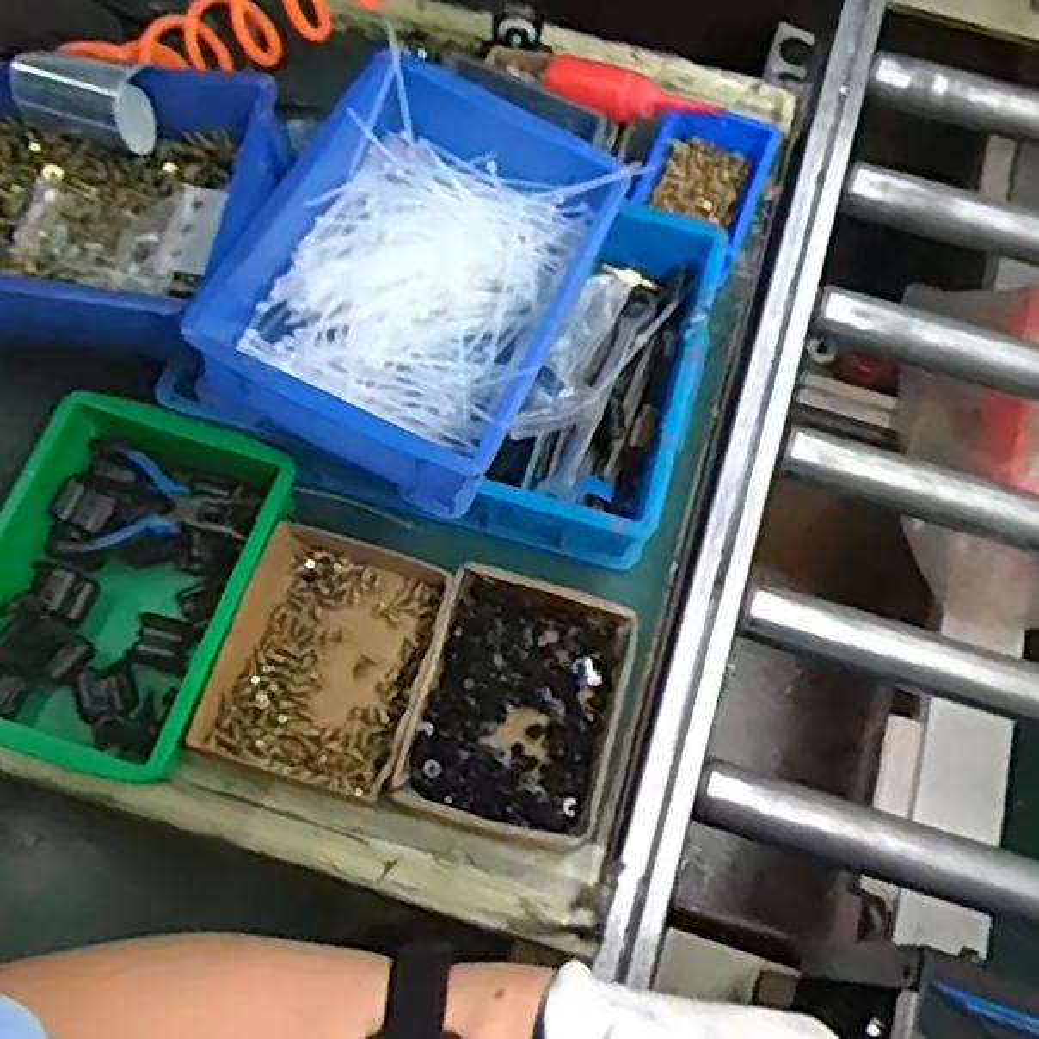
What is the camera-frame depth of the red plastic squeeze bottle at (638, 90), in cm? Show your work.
Opposite edges: (541, 75), (719, 108)
Real size parallel to the image plane ≈ 15.7 cm
Size in the image = √((719 − 541)² + (108 − 75)²) = 181 px
Focal length ≈ 1010 px
Distance = focal length × real size ÷ size in the image = 1010 × 15.7 ÷ 181 = 87.6 cm
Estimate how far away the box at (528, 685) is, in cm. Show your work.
Opposite edges: (554, 586), (483, 831)
Real size parallel to the image plane ≈ 18.4 cm
Size in the image = √((554 − 483)² + (831 − 586)²) = 255 px
Distance = focal length × real size ÷ size in the image = 1010 × 18.4 ÷ 255 = 72.9 cm
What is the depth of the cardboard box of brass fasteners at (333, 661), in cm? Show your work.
Opposite edges: (356, 540), (278, 778)
Real size parallel to the image plane ≈ 18.1 cm
Size in the image = √((356 − 278)² + (778 − 540)²) = 250 px
Distance = focal length × real size ÷ size in the image = 1010 × 18.1 ÷ 250 = 73.1 cm
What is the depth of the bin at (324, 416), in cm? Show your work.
Opposite edges: (486, 92), (306, 445)
Real size parallel to the image plane ≈ 28.4 cm
Size in the image = √((486 − 306)² + (445 − 92)²) = 396 px
Distance = focal length × real size ÷ size in the image = 1010 × 28.4 ÷ 396 = 72.4 cm
